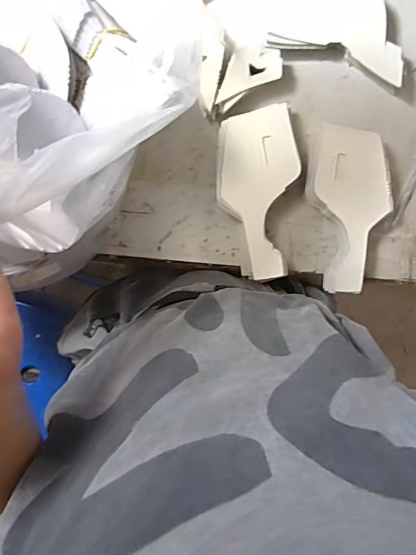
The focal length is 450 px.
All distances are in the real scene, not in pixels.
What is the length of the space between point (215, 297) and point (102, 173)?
0.165 meters

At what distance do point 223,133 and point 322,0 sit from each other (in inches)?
8.20

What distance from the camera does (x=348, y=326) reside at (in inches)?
19.25

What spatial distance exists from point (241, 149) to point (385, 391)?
34.4 centimetres

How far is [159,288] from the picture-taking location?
606mm

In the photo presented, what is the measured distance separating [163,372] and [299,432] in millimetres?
126

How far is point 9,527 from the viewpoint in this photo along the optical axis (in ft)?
0.895

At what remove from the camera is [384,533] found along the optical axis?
0.684ft

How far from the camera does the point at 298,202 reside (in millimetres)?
602

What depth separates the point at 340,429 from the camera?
0.849 feet

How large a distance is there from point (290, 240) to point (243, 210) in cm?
9.2

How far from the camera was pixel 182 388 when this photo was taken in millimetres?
329

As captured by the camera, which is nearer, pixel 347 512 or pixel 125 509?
pixel 347 512

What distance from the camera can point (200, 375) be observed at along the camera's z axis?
34.2 cm

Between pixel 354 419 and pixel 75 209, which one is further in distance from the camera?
pixel 75 209

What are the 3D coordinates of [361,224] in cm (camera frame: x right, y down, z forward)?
(19.5, -6.8, 57.2)

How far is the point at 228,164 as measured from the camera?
552 mm

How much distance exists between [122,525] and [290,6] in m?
0.586

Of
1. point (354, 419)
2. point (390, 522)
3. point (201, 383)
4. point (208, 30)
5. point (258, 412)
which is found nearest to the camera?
point (390, 522)

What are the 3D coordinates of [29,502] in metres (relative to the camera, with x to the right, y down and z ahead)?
(-0.114, 0.143, 0.287)

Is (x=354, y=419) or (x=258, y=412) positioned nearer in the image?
(x=354, y=419)

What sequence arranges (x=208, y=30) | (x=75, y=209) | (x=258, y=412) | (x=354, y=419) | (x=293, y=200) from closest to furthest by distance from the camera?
1. (x=354, y=419)
2. (x=258, y=412)
3. (x=75, y=209)
4. (x=208, y=30)
5. (x=293, y=200)

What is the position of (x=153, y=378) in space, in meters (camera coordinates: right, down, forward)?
(-0.042, 0.078, 0.346)
